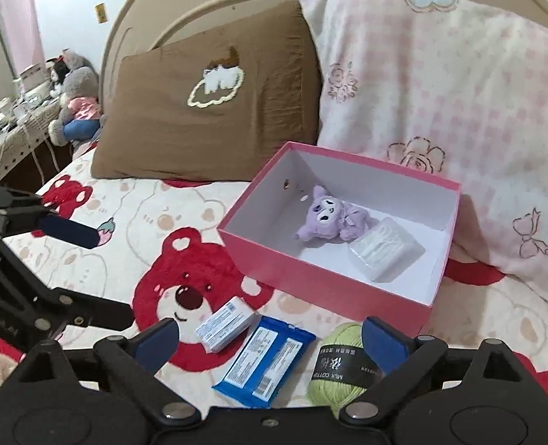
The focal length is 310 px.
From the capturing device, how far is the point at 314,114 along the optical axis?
54.8cm

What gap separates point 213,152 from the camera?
60.5 cm

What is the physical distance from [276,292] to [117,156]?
0.562 metres

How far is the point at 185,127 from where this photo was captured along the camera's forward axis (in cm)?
62.2

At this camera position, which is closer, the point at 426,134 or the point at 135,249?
the point at 426,134

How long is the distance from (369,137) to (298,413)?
473mm

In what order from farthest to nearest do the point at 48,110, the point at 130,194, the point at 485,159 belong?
the point at 48,110, the point at 130,194, the point at 485,159

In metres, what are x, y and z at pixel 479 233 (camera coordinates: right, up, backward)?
(0.309, -0.009, -0.392)

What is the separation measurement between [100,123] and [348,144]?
112.5 centimetres

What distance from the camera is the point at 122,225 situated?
0.624 meters

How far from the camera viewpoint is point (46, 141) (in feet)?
3.671

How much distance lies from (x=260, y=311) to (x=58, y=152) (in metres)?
1.311

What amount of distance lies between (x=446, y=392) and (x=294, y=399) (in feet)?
1.096

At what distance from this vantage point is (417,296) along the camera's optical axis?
1.302 ft

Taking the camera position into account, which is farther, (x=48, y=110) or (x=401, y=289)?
(x=48, y=110)

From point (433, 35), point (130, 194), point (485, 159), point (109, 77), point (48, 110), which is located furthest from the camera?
point (48, 110)

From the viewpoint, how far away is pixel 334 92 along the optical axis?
0.482 meters

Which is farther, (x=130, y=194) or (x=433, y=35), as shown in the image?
(x=130, y=194)

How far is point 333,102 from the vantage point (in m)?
0.493

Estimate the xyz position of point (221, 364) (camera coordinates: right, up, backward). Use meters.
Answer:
(-0.071, -0.193, -0.385)

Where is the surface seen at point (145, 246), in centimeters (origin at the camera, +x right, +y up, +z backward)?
(-24.9, -4.3, -56.6)

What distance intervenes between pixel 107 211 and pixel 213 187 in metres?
0.283

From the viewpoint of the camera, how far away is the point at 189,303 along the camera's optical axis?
458 mm
